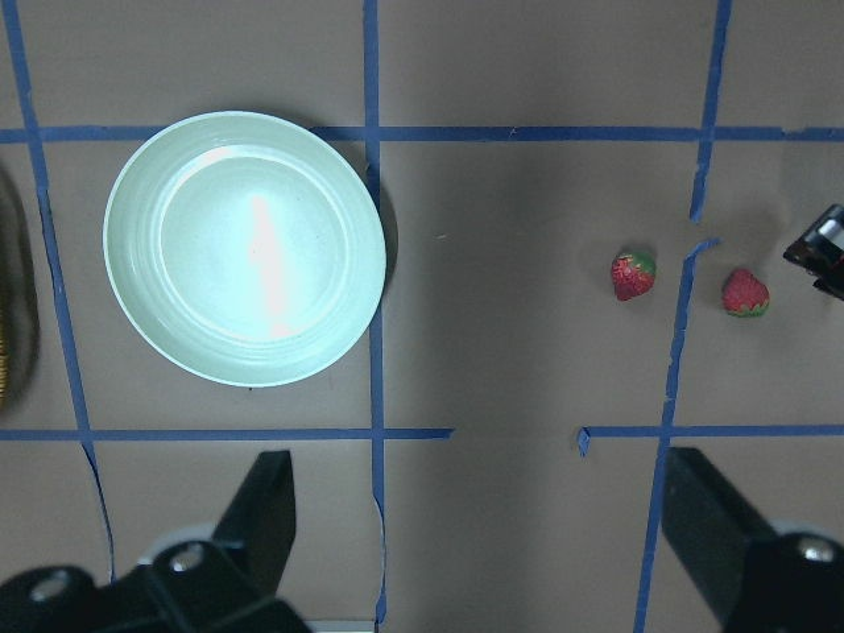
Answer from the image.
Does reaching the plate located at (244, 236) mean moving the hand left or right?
left
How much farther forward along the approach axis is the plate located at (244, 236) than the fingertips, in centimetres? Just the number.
30.1
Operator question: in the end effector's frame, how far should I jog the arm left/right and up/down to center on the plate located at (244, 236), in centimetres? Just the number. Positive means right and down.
[-15.6, -3.4]
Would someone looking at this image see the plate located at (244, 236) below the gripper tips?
no
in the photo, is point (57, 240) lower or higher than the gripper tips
higher
